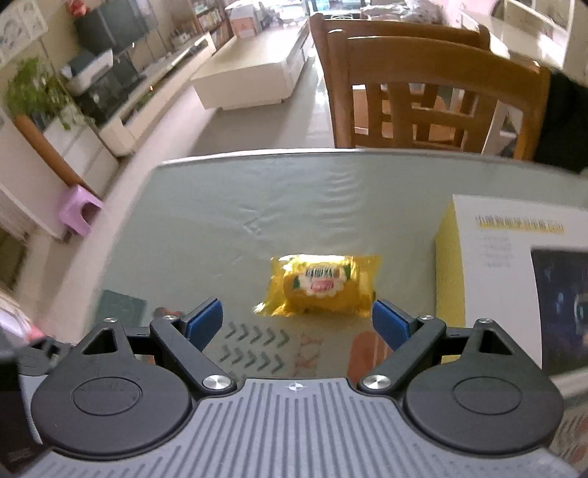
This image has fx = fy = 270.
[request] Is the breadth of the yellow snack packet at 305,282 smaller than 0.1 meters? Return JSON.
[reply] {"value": true}
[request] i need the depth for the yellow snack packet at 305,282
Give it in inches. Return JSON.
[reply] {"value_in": 9.5}
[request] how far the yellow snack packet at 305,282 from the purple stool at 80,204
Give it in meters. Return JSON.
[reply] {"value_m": 2.100}
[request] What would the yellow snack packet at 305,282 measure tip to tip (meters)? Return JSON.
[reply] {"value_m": 0.097}
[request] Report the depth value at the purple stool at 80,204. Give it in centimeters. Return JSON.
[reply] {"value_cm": 154.7}
